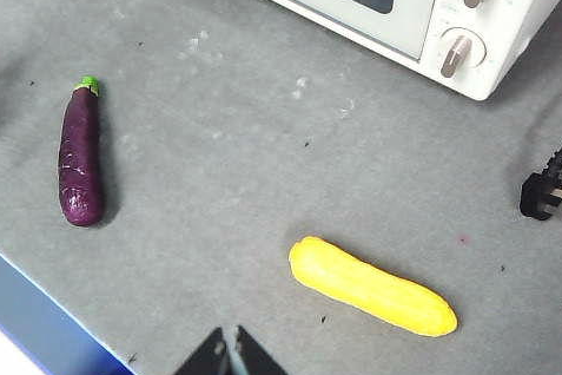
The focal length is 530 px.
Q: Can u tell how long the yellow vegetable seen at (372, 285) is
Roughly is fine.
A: approx. 13 centimeters
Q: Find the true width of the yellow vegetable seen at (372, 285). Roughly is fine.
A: approx. 3 centimeters
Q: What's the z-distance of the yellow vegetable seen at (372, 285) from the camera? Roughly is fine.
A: approx. 40 centimeters
